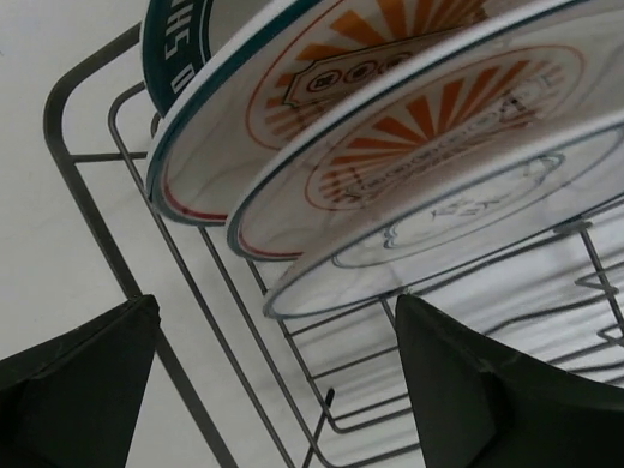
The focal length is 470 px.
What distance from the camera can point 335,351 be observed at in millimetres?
303

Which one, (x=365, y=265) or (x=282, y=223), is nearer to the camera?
(x=282, y=223)

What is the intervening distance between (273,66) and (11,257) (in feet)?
0.949

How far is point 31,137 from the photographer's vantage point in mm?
307

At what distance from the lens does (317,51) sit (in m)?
0.135

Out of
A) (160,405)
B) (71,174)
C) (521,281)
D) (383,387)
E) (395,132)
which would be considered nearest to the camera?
(395,132)

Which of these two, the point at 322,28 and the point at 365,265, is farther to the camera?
the point at 365,265

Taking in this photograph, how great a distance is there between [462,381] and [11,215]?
335 millimetres

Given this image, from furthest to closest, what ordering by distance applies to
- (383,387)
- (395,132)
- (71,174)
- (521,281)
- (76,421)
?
(383,387), (521,281), (71,174), (395,132), (76,421)

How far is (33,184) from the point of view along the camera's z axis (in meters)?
0.313

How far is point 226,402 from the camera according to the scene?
320mm

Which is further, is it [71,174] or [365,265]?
[365,265]

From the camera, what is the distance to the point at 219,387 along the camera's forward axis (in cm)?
31.9

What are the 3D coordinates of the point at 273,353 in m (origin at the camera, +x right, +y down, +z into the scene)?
(-0.026, 0.079, 0.309)

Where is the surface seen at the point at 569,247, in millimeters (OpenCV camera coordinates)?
(146, 8, 272)

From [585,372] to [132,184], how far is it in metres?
0.305

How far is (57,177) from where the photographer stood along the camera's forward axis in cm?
31.0

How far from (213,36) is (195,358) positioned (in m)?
0.226

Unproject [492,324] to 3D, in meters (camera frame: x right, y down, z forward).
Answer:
(0.109, 0.055, 0.285)

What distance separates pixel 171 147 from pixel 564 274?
0.246 m

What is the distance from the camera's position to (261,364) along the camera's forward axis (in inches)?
12.26

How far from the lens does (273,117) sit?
16.4cm

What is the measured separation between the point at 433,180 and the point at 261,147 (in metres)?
0.090
